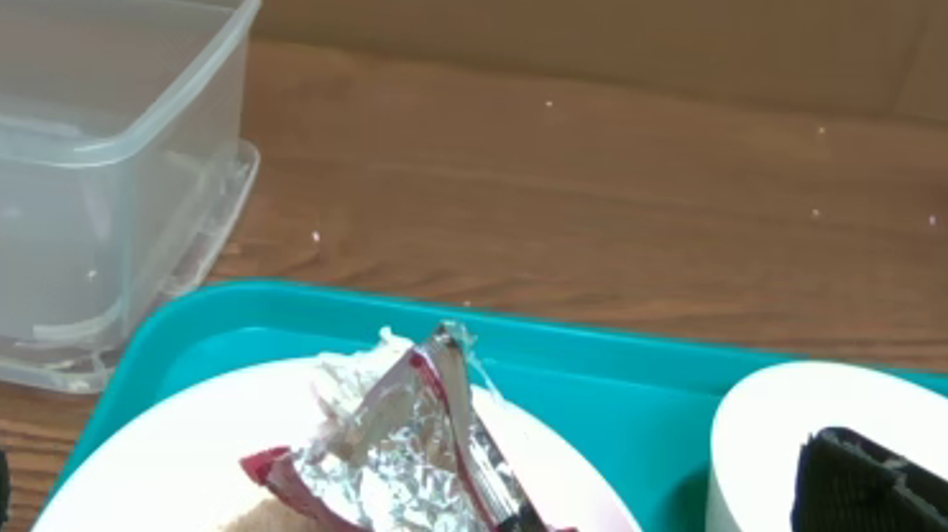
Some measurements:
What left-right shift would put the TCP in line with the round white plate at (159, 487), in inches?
left: 3.1in
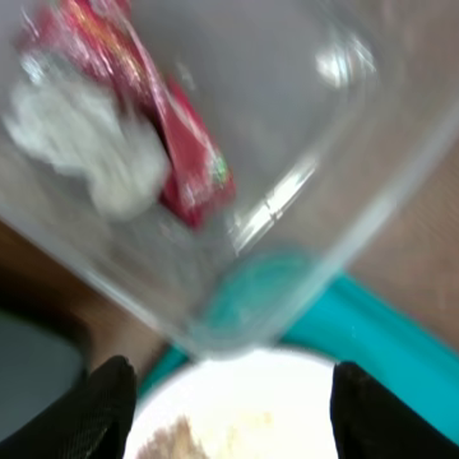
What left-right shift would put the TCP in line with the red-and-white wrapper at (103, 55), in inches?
left: 2.4in
